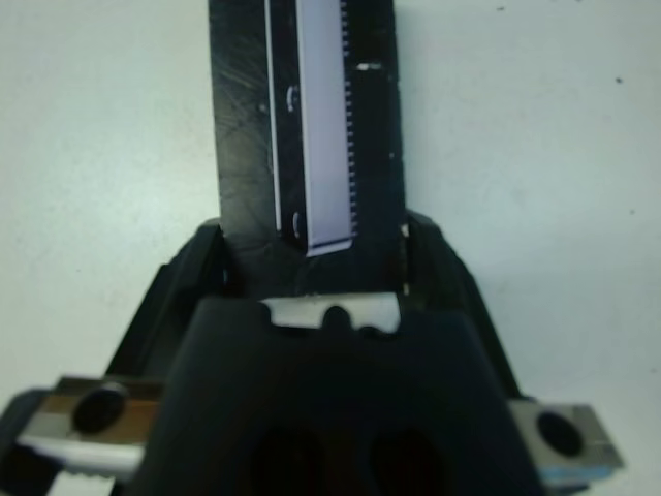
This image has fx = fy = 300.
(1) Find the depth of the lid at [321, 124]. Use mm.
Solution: That's 94 mm.
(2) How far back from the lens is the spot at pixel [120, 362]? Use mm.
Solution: About 61 mm from the camera.
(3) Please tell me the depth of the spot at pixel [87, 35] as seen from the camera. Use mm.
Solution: It's roughly 114 mm from the lens.
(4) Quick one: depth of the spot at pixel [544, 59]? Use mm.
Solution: Approximately 114 mm.
